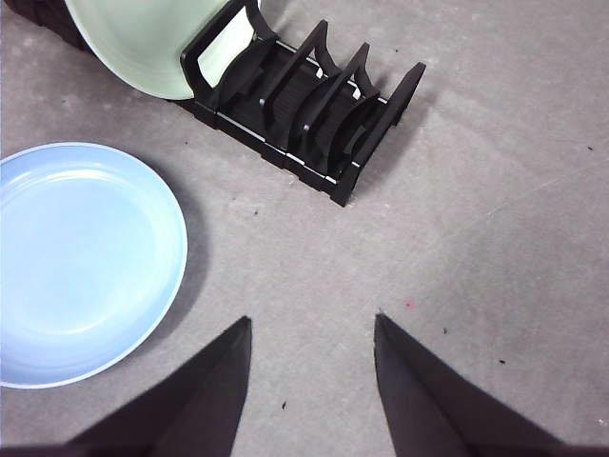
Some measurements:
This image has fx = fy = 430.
what side of the blue plate at (93, 228) is the gripper on, horizontally speaking, in this image?
(a) right
(b) left
=> a
In the camera view, which way is the dish rack at (316, 118) from the blue plate at (93, 228): left or right?
(a) right
(b) left
=> a
Which direction in the image, down or up, should the dish rack at (316, 118) be moved toward the blue plate at (93, 228)?
(a) up
(b) down
=> b
Can you tell me whether moving the gripper 58 cm forward would bring its fingertips beyond the blue plate at (93, 228)?
(a) Yes
(b) No
=> a
